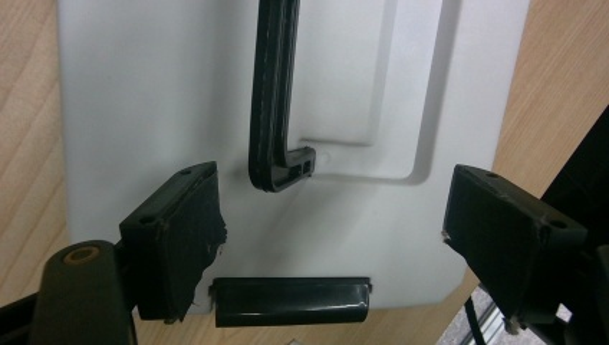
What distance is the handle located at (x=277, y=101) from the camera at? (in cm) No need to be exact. Around 8 cm.
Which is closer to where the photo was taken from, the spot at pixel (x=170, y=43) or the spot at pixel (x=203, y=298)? The spot at pixel (x=170, y=43).
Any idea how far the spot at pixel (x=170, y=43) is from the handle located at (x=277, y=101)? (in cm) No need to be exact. Around 6 cm.
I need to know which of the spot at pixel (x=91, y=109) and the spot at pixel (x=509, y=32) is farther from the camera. The spot at pixel (x=509, y=32).
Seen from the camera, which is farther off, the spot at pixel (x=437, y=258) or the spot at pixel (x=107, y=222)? The spot at pixel (x=437, y=258).
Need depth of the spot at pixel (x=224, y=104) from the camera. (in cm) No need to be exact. Around 12 cm.
